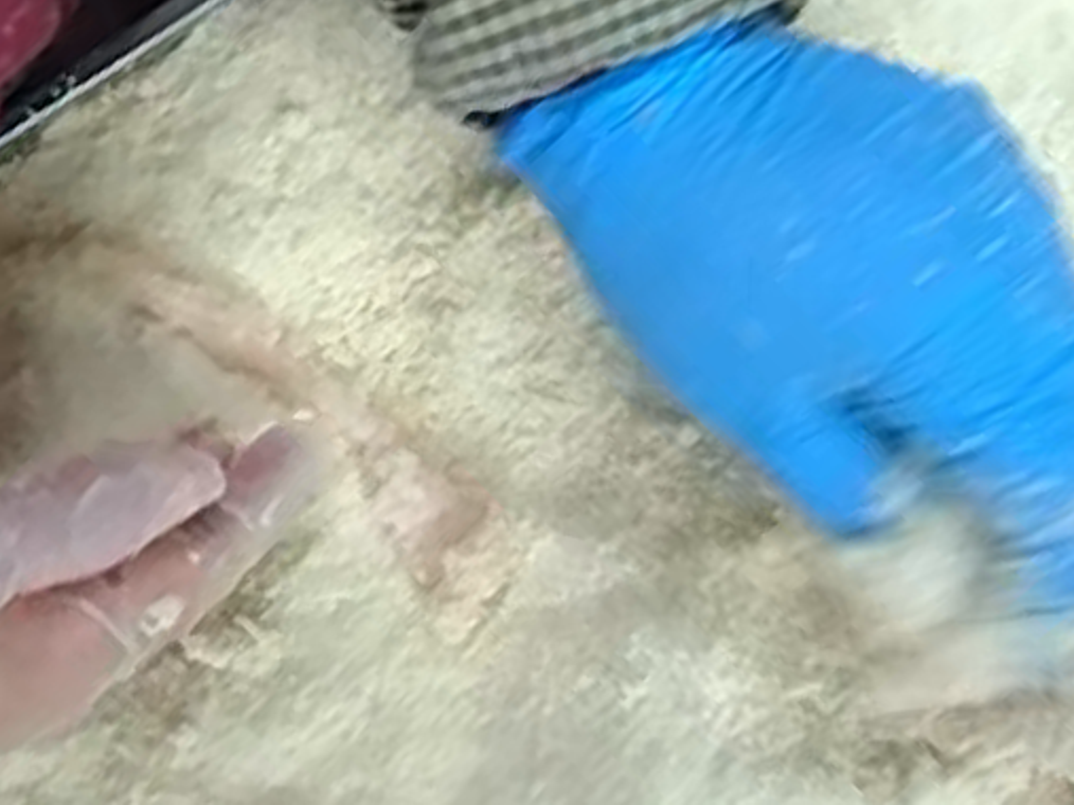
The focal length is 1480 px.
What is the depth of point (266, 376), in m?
0.394
